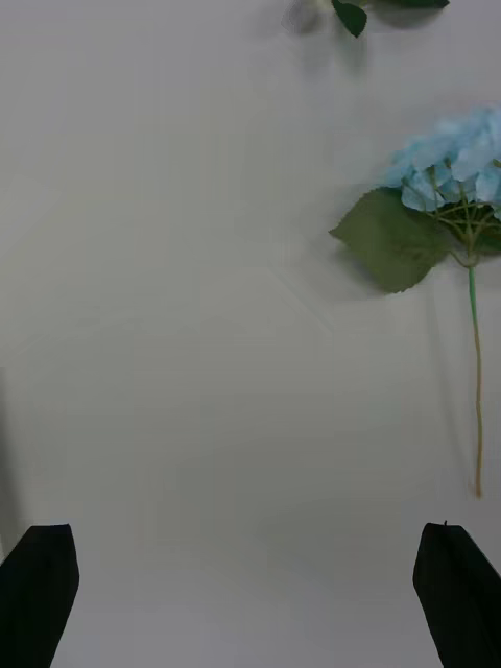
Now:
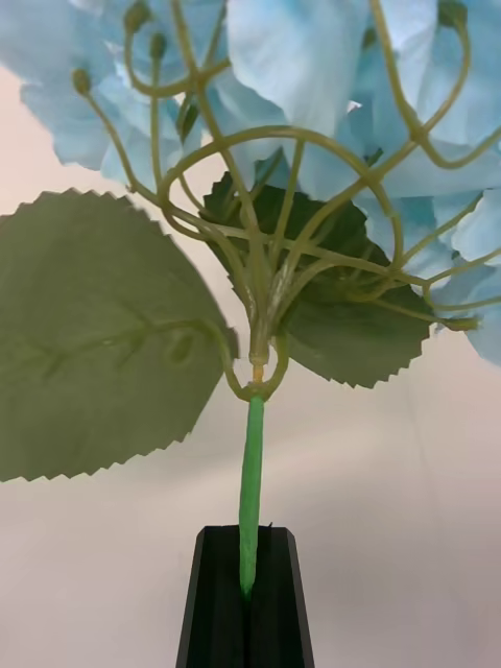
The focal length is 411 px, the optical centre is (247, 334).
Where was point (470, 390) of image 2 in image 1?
out of view
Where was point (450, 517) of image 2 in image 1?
out of view
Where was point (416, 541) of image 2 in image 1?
out of view
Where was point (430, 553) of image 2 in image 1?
out of view
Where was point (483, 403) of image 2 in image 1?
out of view
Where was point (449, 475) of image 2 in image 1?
out of view
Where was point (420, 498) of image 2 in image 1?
out of view
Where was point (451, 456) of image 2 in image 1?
out of view
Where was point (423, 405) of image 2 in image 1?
out of view
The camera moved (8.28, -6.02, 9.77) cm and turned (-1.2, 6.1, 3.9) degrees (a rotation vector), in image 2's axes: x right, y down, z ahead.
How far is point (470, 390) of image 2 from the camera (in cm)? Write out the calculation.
Match in image 1: out of view, so can't triangulate
Depth ~ 29.6 cm
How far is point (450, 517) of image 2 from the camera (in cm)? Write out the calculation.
Match in image 1: out of view, so can't triangulate
Depth ~ 29.1 cm
